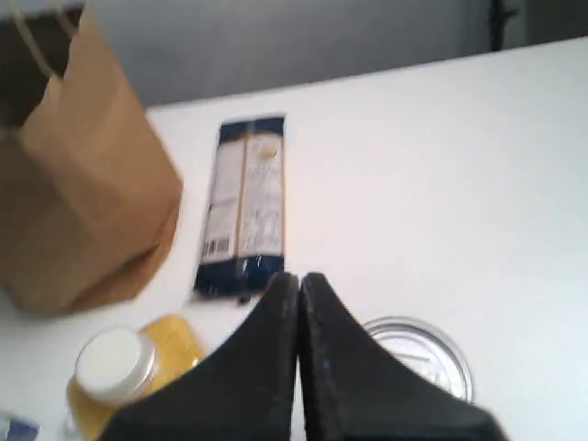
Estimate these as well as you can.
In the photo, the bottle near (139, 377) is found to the left of the gripper.
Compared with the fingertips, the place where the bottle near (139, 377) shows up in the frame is lower.
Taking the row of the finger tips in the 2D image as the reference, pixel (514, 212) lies above it.
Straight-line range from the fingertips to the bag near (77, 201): 30.4cm.
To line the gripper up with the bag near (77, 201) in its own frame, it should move 17.2cm left and 5.4cm down.
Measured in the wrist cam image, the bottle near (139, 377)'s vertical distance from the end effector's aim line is 10.0cm down.
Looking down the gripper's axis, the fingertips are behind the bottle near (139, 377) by 9.7cm.
